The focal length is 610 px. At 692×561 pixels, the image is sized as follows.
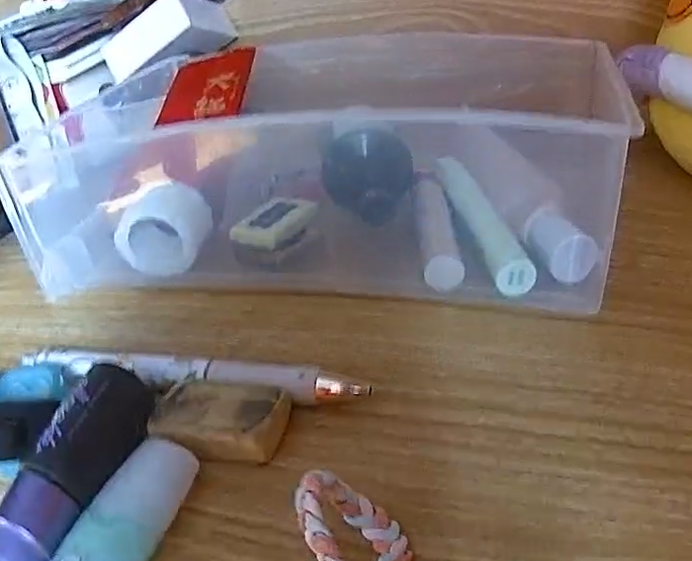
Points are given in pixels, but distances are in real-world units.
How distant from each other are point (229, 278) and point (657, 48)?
222mm

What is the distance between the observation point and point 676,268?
0.761 ft

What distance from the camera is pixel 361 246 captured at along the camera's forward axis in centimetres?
22.3

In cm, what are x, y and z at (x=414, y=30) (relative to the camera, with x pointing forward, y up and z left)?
(41.7, 18.5, -4.6)

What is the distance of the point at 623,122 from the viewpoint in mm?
173

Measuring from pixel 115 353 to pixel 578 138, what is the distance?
18.6cm

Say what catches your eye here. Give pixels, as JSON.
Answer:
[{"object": "braided bracelet", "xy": [373, 529]}, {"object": "clear bin", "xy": [324, 196]}]

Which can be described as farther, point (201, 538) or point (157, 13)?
point (157, 13)

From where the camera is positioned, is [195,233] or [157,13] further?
[157,13]

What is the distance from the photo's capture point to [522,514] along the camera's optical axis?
0.467 ft

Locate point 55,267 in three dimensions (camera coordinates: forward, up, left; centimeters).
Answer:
(27.4, 1.3, 13.9)

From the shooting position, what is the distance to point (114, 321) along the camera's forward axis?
25.3 centimetres

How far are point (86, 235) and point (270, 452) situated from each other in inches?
5.77

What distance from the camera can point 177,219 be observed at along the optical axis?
0.780ft

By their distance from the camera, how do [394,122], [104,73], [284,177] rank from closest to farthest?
[394,122]
[284,177]
[104,73]

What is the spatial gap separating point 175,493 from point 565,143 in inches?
5.98

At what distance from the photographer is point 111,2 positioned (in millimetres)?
407

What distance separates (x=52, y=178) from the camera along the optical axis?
0.238 metres
